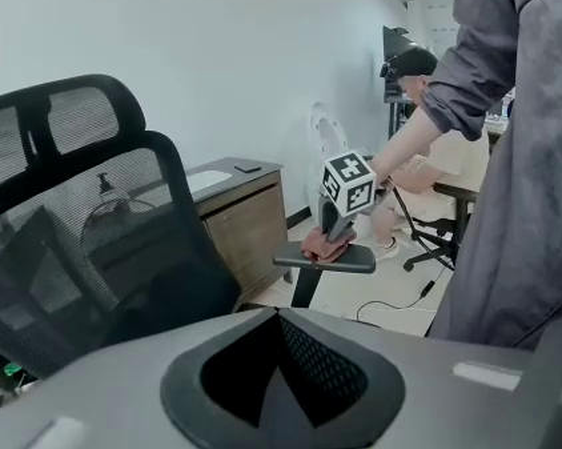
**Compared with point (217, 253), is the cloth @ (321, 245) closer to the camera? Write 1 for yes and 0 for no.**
1

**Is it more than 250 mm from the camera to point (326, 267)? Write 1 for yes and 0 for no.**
1

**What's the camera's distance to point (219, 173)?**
~88.2 cm.

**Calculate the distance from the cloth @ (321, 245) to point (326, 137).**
~119.2 cm.

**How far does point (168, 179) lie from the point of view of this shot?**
~42.5 cm.

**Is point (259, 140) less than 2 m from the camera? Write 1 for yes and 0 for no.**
1

